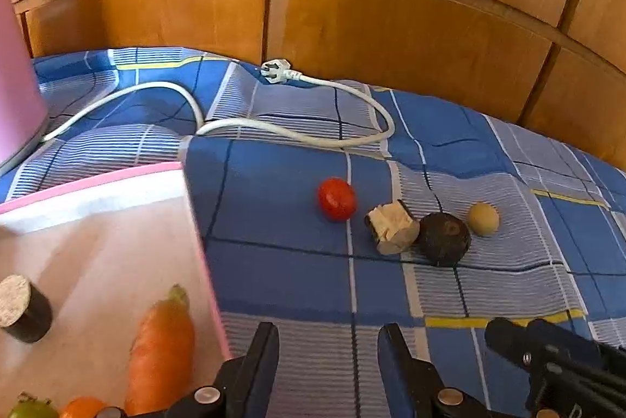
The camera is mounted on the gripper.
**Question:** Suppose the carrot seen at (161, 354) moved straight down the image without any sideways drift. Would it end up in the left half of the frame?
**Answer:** Yes.

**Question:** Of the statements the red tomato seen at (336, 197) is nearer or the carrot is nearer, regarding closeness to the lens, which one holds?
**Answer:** The carrot is nearer.

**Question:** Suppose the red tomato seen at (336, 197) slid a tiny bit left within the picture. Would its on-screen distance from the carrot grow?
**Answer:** No.

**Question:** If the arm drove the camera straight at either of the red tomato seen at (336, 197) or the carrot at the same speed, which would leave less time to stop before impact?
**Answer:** The carrot.

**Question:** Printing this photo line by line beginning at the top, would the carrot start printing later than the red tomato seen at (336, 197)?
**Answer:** Yes.

